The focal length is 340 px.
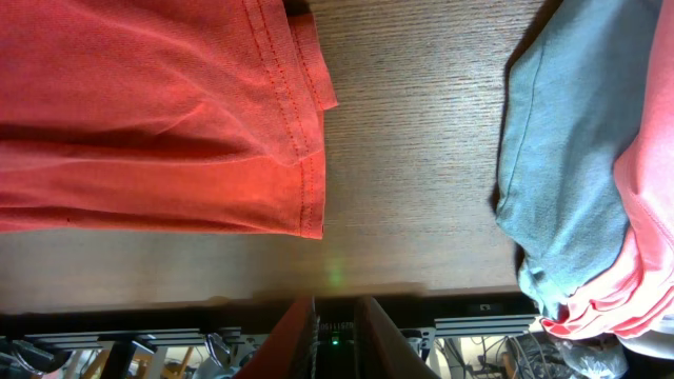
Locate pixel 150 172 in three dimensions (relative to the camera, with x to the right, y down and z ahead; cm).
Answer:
(-11.3, -1.0, 20.8)

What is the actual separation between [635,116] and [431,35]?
4.05 inches

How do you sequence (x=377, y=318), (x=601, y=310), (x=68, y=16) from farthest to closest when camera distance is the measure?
(x=601, y=310), (x=68, y=16), (x=377, y=318)

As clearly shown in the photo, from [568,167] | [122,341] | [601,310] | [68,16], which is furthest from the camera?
[122,341]

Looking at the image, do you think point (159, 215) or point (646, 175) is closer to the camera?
point (646, 175)

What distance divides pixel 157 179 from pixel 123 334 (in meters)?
0.264

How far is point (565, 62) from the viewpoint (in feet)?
0.481

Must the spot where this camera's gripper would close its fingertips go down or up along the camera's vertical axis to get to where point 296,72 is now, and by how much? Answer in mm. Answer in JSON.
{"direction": "up", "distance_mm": 85}

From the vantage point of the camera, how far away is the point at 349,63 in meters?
0.157

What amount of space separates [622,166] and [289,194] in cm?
17.9

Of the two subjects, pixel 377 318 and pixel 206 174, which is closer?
pixel 377 318

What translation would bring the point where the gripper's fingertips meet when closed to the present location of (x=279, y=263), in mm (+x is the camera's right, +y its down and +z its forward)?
(-47, 30, 201)

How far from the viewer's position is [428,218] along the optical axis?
245 mm

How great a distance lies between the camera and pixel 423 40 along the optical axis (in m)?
0.149

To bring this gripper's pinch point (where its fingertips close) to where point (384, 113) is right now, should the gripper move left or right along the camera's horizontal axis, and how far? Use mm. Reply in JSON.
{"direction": "right", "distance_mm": 27}

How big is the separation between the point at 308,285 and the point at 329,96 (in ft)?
0.715

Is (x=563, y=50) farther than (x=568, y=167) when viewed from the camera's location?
No

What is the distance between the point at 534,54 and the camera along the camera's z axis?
0.479 feet

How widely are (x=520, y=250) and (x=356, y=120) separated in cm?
18.9

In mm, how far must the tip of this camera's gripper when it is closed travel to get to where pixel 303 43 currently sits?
107

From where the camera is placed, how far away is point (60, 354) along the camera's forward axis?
1.371 feet

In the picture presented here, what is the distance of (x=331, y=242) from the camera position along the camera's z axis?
0.270 m

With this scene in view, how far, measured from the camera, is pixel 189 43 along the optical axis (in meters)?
0.138

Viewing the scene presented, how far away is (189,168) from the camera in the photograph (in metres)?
0.205

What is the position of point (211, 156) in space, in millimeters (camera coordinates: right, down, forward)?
(-66, -17, 184)

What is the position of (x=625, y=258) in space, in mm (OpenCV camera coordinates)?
(183, 44, 213)

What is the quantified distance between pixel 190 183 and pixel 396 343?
0.598 feet
